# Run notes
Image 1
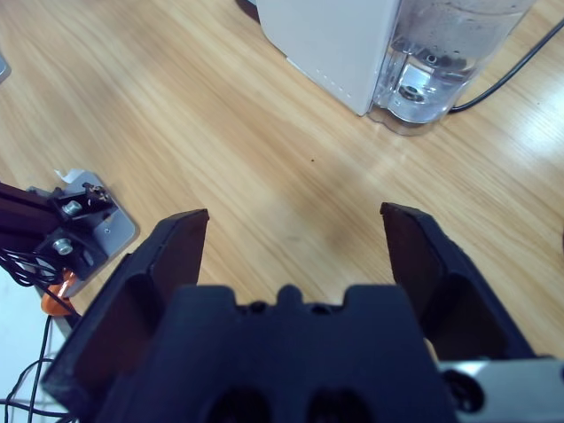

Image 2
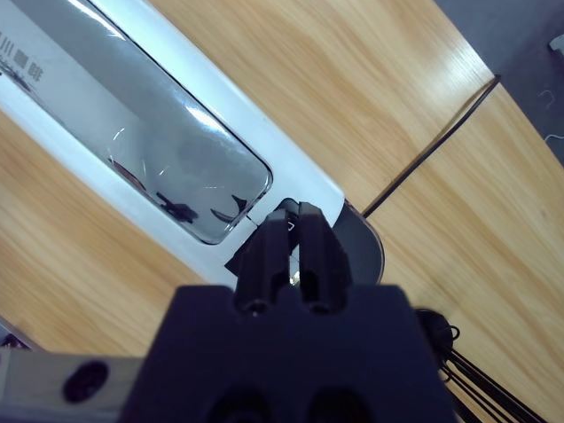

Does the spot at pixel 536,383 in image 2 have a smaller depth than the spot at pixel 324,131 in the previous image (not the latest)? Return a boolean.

false

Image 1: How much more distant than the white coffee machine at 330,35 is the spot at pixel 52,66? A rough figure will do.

14 centimetres

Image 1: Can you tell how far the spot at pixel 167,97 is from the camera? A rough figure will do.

35 centimetres

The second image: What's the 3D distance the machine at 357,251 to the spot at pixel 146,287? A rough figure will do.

28 centimetres

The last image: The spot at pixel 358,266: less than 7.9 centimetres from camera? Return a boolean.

false

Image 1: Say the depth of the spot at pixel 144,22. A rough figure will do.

39 centimetres

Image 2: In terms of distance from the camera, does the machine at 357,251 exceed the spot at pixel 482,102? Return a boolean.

false

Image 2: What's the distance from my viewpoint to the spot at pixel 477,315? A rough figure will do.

39 centimetres

